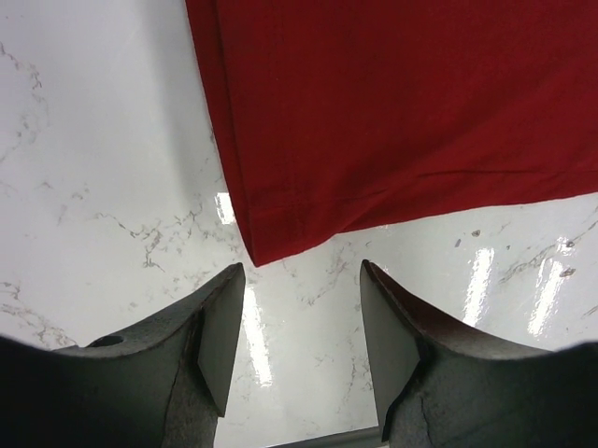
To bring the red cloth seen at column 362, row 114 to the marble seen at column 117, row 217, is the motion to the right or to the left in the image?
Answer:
Left.
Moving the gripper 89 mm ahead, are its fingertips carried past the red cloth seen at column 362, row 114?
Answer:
Yes.
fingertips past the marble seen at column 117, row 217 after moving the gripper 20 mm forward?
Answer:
No.
